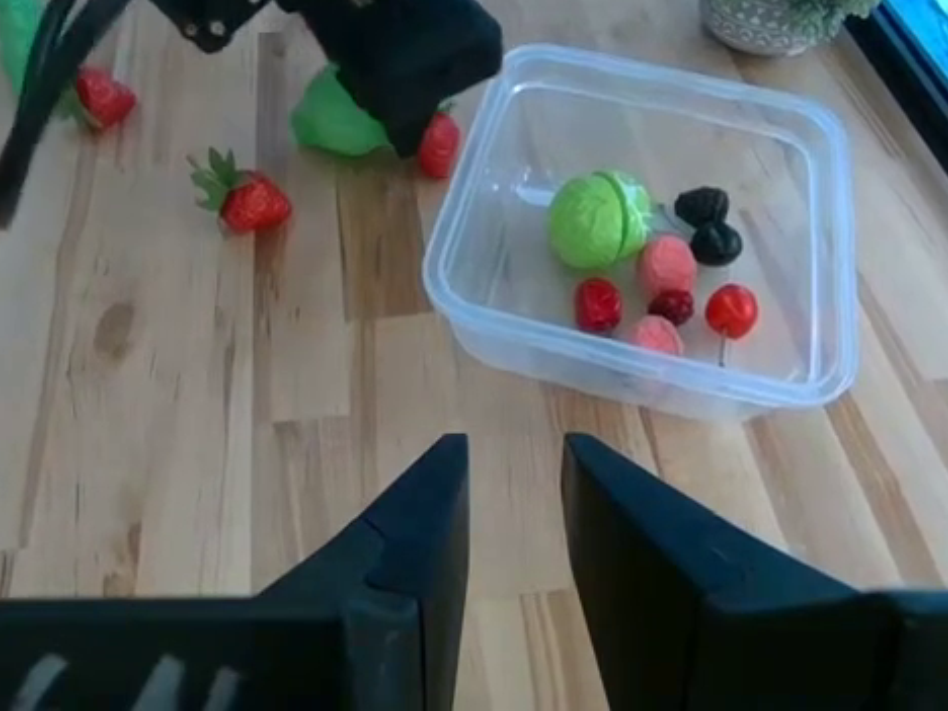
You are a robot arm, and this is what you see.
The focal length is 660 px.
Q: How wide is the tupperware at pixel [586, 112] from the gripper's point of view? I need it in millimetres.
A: I'd put it at 171 millimetres.
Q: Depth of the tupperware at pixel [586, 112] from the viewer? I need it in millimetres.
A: About 350 millimetres.
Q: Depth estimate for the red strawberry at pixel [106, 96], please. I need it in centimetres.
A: Depth: 36.1 centimetres.
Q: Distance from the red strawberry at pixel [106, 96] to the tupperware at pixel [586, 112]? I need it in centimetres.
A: Looks like 26.3 centimetres.
